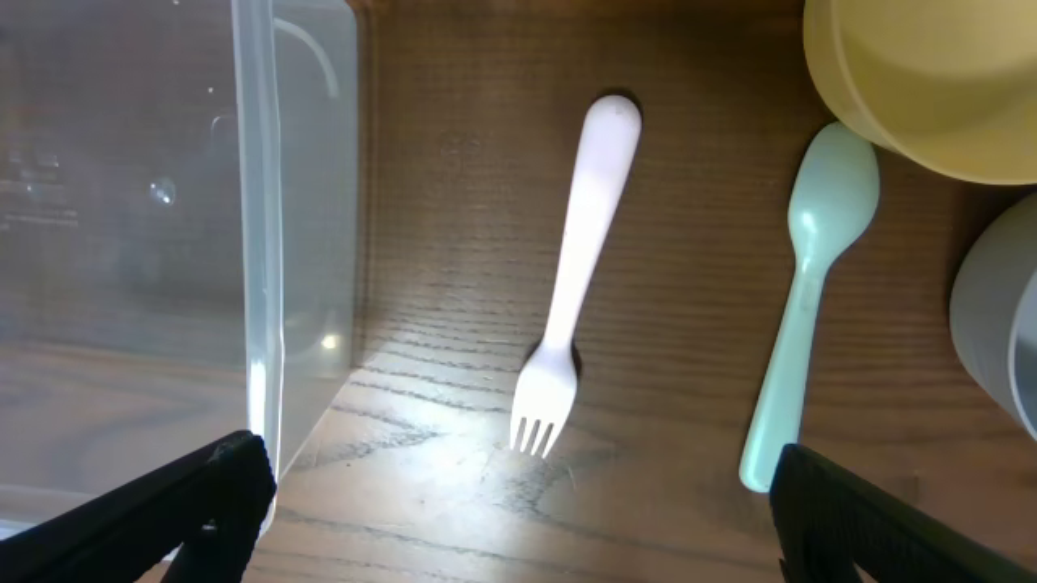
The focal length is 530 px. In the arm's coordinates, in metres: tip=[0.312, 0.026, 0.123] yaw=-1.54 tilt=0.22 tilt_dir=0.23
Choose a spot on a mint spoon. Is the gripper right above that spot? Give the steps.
Mint spoon: at (810, 292)
Going straight down, the gripper lands at: (529, 305)
Offset right in the picture ≈ 0.114 m
Offset up in the picture ≈ 0.009 m
Picture right, in the arm's axes = (cos(yaw), sin(yaw)) = (cos(-1.54), sin(-1.54)) = (0.031, -1.000)
Picture up, in the arm's axes = (-sin(yaw), cos(yaw)) = (1.000, 0.031)
Move = offset right × picture right + offset up × picture up = 0.114 × (0.031, -1.000) + 0.009 × (1.000, 0.031) = (0.013, -0.114) m
Goal = tip + move = (0.312, 0.026) + (0.013, -0.114) = (0.325, -0.088) m
Distance to move = √(0.013² + (-0.114)²) = 0.115 m
Lined up (within 0.02 m)? 0.115 ≥ 0.02, so no
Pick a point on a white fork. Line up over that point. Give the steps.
White fork: at (566, 277)
Going straight down, the gripper lands at: (529, 305)
Offset right in the picture ≈ 0.015 m
Offset up in the picture ≈ 0.014 m
Picture right, in the arm's axes = (cos(yaw), sin(yaw)) = (cos(-1.54), sin(-1.54)) = (0.031, -1.000)
Picture up, in the arm's axes = (-sin(yaw), cos(yaw)) = (1.000, 0.031)
Move = offset right × picture right + offset up × picture up = 0.015 × (0.031, -1.000) + 0.014 × (1.000, 0.031) = (0.014, -0.015) m
Goal = tip + move = (0.312, 0.026) + (0.014, -0.015) = (0.326, 0.011) m
Distance to move = √(0.014² + (-0.015)²) = 0.021 m
Lined up before the move (within 0.02 m)? 0.021 ≥ 0.02, so no
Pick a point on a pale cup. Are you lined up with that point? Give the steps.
Pale cup: at (1010, 324)
Going straight down, the gripper lands at: (529, 305)
Offset right in the picture ≈ 0.158 m
Offset up in the picture ≈ 0.009 m (as if seen from straight overhead; perspective puts the point's pixel below the landing spot)
Picture right, in the arm's axes = (cos(yaw), sin(yaw)) = (cos(-1.54), sin(-1.54)) = (0.031, -1.000)
Picture up, in the arm's axes = (-sin(yaw), cos(yaw)) = (1.000, 0.031)
Move = offset right × picture right + offset up × picture up = 0.158 × (0.031, -1.000) + 0.009 × (1.000, 0.031) = (0.014, -0.158) m
Goal = tip + move = (0.312, 0.026) + (0.014, -0.158) = (0.326, -0.132) m
Distance to move = √(0.014² + (-0.158)²) = 0.159 m
Lined up (within 0.02 m)? 0.159 ≥ 0.02, so no
